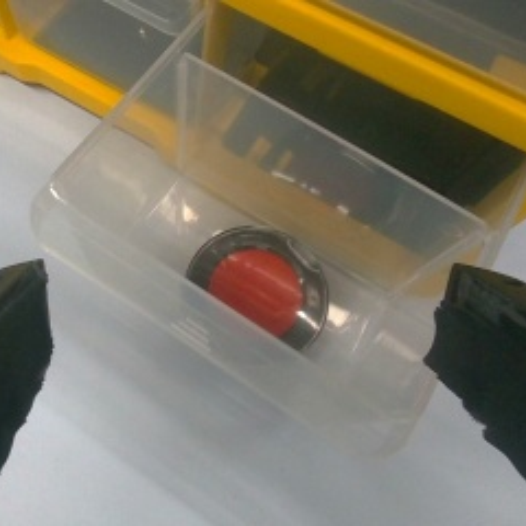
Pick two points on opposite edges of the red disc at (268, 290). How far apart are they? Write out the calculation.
True size ≈ 3.8 cm
Edge pixels: (223, 260), (298, 310)
Apparent size = √((298 - 223)² + (310 - 260)²) = 90 px
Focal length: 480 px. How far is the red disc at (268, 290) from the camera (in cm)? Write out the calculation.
Depth = focal length · true size / apparent size = 480 · 3.8 / 90 = 20.3 cm
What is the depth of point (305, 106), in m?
0.191
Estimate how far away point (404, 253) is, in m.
0.182
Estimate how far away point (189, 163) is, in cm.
22.6
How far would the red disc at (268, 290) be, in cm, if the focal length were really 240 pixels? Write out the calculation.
Depth = focal length · true size / apparent size = 240 · 3.8 / 90 = 10.1 cm
